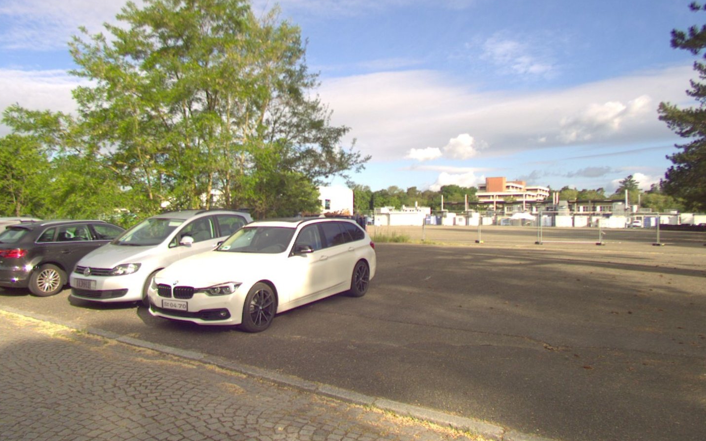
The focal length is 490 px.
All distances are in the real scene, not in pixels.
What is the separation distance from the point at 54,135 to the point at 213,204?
717 cm

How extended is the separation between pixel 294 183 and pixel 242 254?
48.2 feet

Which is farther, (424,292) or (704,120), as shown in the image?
(704,120)

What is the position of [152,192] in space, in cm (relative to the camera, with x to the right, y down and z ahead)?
(-641, -85, 1511)

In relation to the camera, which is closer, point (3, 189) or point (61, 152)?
point (61, 152)

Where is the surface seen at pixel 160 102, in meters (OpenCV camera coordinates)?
(-5.93, -3.52, 14.53)

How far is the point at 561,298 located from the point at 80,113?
1676 centimetres

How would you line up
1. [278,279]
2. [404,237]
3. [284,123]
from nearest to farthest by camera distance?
[278,279]
[284,123]
[404,237]

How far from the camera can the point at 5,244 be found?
8.74 m

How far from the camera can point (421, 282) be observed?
34.4ft

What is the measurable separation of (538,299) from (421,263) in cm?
567

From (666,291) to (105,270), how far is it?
975cm

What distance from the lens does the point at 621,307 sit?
810 cm

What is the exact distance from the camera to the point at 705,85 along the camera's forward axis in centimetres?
4212

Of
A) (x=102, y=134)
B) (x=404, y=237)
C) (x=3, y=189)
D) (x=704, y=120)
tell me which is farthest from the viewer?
(x=3, y=189)

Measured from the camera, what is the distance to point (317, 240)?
7936mm

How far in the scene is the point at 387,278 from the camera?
11.3m

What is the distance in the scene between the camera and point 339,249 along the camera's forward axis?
827 cm

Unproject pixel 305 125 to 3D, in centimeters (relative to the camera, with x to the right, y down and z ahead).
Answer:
(-212, -408, 2146)

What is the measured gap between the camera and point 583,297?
8.94m

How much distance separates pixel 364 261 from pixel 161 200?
11312mm

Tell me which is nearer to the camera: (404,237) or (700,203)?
(404,237)

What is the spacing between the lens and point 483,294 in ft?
30.2
